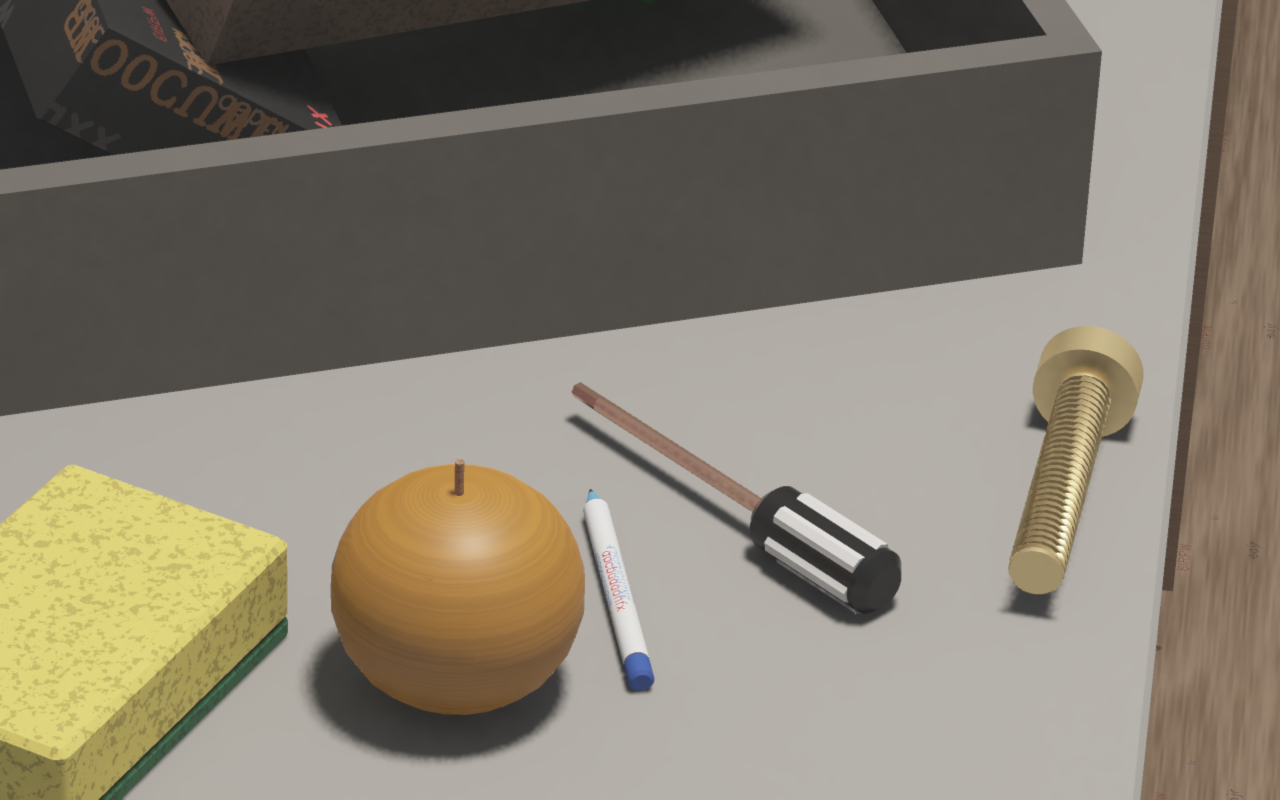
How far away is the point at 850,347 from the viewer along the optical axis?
1.526 meters

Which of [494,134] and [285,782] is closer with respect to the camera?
[285,782]

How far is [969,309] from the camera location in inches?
60.81

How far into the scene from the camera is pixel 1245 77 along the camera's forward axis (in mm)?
3256

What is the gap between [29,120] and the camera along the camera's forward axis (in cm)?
161.1

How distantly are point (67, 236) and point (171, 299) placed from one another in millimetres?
39

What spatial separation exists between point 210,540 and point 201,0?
208 millimetres

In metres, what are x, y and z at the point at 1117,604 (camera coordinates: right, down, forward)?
(0.132, 0.056, 1.425)

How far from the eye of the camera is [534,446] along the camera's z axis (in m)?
1.479

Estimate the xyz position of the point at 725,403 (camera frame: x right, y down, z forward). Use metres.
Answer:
(0.025, 0.001, 1.500)

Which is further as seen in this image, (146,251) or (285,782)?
(146,251)

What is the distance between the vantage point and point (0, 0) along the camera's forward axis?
1560 mm

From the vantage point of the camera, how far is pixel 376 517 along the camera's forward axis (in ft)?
4.433

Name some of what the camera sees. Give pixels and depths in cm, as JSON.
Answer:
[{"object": "pen", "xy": [618, 593], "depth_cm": 141.0}]

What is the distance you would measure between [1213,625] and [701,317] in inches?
50.55

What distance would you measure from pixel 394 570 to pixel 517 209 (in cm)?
18.7

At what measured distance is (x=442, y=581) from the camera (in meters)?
1.336
